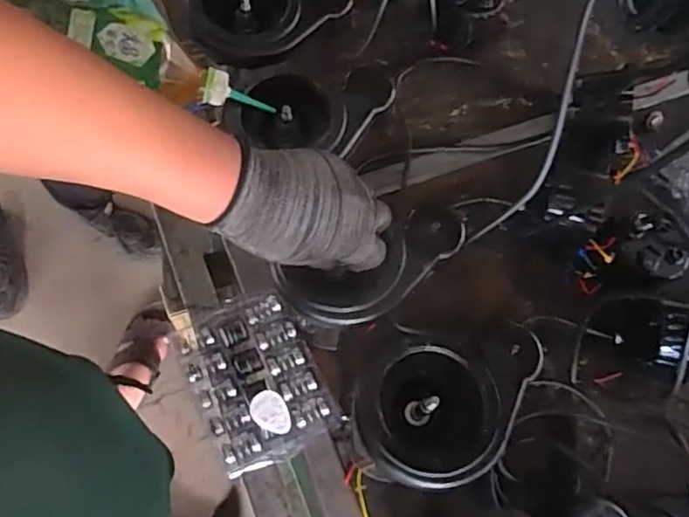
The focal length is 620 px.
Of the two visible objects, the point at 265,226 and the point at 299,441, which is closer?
the point at 265,226

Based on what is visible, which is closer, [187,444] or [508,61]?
[508,61]

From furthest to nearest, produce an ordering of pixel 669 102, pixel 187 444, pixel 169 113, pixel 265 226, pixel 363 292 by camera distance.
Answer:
1. pixel 187 444
2. pixel 669 102
3. pixel 363 292
4. pixel 265 226
5. pixel 169 113

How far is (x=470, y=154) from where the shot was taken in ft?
2.636

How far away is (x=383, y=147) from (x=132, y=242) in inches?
34.77

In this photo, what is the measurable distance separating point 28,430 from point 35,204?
1.355 meters

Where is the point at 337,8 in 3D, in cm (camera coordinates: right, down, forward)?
(-0.7, -26.4, 65.6)

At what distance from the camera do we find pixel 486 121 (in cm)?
83.0

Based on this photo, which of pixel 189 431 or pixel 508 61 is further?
pixel 189 431

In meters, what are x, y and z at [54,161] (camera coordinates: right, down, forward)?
(-0.171, -0.057, 0.367)

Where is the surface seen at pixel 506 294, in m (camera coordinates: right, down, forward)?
(0.190, 0.042, 0.730)

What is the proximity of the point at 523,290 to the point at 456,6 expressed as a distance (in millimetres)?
388

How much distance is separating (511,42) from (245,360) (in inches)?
22.69

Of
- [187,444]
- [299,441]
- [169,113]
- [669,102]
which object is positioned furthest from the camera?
[187,444]

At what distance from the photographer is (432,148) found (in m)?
0.800

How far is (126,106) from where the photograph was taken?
374mm

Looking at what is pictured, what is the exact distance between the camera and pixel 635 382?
0.708 meters

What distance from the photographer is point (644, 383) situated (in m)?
0.705

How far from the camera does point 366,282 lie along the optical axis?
53.9cm

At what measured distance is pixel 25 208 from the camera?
5.021 ft

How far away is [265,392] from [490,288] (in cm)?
28.7

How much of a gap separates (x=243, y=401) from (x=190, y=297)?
137 mm

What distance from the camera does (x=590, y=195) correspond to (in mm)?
695
